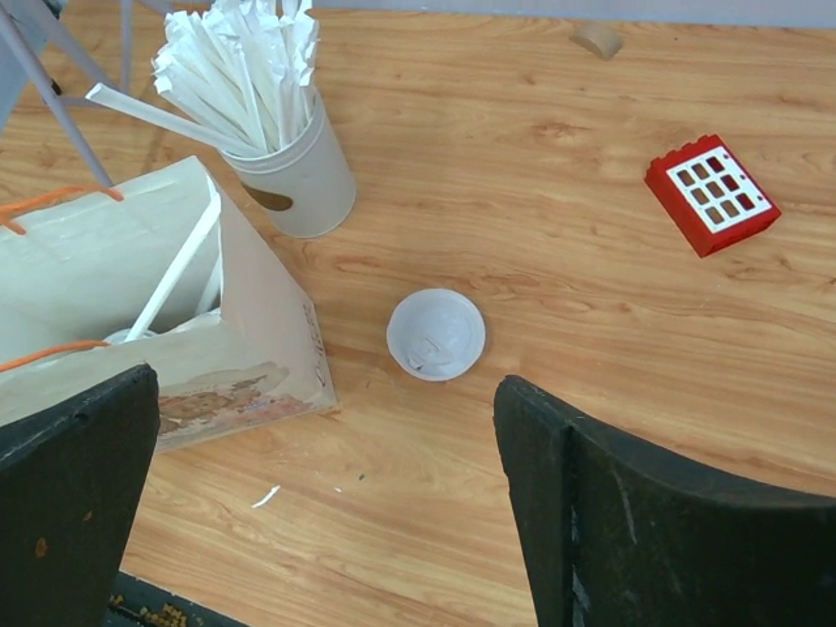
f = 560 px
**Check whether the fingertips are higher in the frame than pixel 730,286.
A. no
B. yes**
A

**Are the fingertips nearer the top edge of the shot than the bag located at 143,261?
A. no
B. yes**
A

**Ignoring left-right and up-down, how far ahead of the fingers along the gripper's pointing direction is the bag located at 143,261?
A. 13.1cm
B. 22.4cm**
B

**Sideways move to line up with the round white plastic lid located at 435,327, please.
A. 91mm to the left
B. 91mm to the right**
B

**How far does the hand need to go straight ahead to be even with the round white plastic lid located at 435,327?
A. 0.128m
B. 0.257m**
B

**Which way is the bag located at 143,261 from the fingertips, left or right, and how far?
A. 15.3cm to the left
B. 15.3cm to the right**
A

